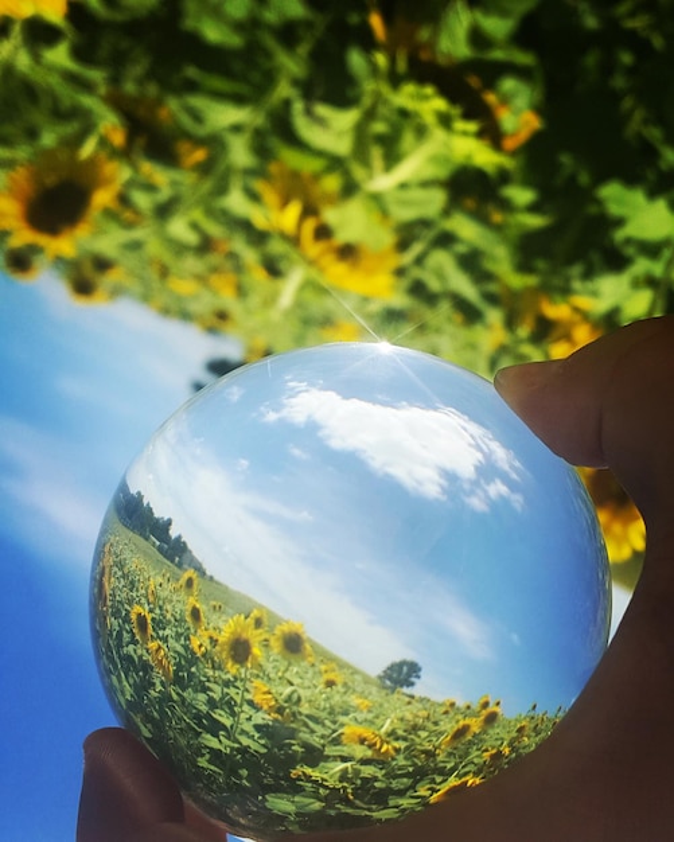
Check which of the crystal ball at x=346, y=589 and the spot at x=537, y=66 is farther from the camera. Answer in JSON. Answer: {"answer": "spot at x=537, y=66"}
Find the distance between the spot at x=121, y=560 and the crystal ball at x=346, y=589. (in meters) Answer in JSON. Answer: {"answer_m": 0.038}
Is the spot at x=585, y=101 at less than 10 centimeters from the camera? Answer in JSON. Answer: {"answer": false}
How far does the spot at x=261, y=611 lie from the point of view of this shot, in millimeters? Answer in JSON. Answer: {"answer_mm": 173}
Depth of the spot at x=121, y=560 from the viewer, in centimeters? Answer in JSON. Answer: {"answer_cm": 18.9}
